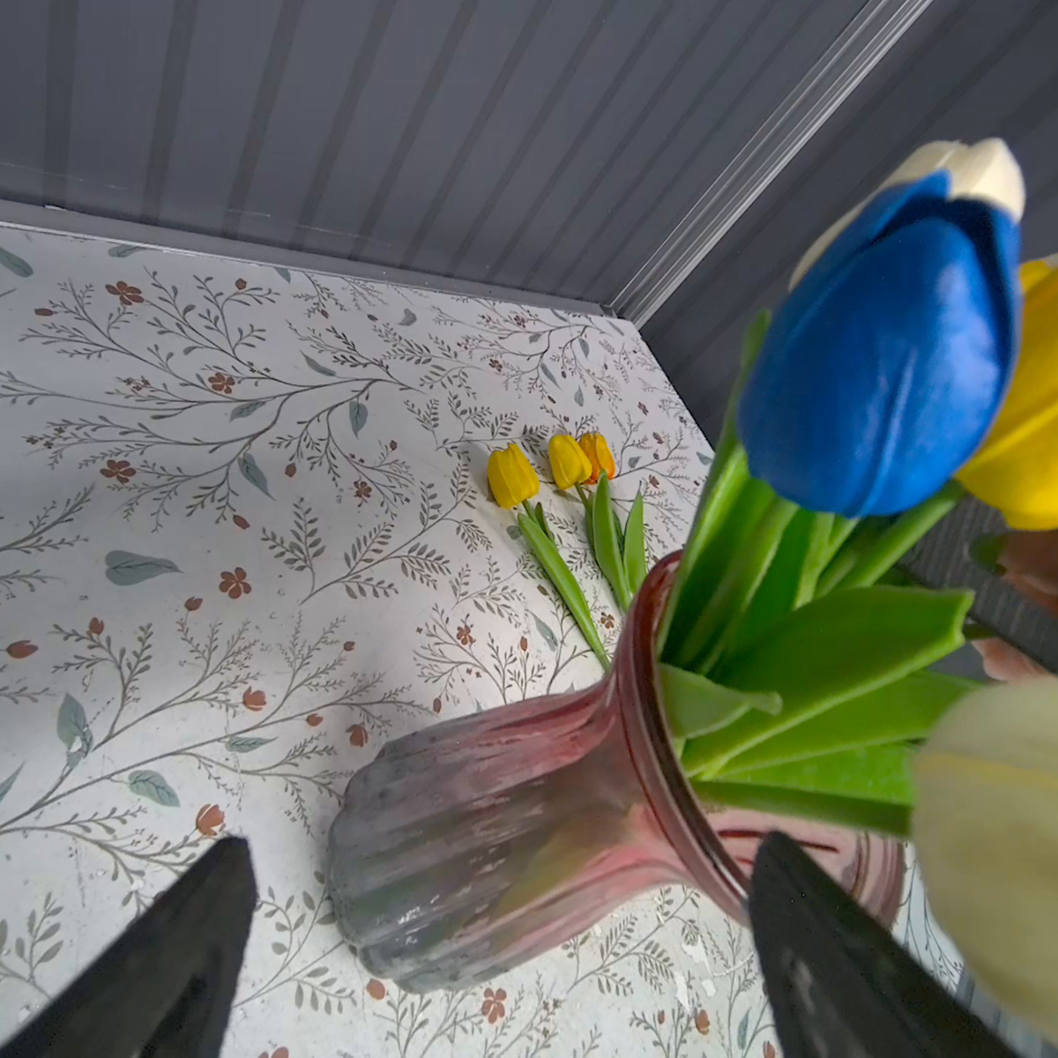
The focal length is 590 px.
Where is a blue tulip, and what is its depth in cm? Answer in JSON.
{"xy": [879, 380], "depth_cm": 7.5}
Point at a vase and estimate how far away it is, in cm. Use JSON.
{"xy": [520, 813], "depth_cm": 19.3}
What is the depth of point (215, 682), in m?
0.288
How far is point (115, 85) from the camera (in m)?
0.337
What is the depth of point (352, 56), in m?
0.387
